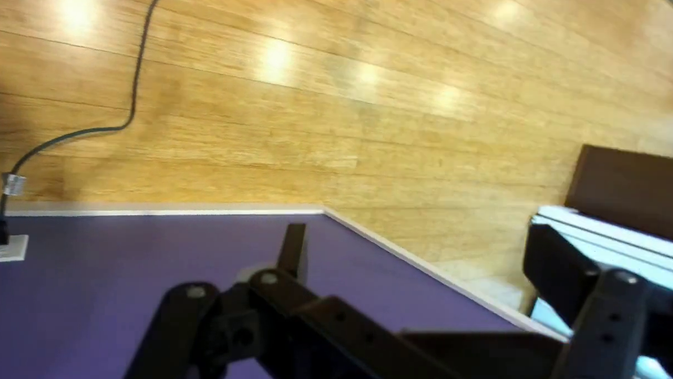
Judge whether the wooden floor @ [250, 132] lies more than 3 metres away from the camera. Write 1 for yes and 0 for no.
0
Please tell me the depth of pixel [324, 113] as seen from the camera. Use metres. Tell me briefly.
Maybe 1.46 metres.
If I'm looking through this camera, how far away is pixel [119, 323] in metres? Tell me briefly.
0.59 metres.
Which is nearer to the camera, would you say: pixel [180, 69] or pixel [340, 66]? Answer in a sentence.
Pixel [180, 69] sits closer.
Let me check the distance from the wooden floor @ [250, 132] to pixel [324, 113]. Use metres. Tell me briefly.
~0.29 metres
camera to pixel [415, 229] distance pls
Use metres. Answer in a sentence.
I'd estimate 1.92 metres.
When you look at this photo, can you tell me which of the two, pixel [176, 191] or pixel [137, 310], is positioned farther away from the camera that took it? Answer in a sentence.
Pixel [176, 191] is the more distant one.
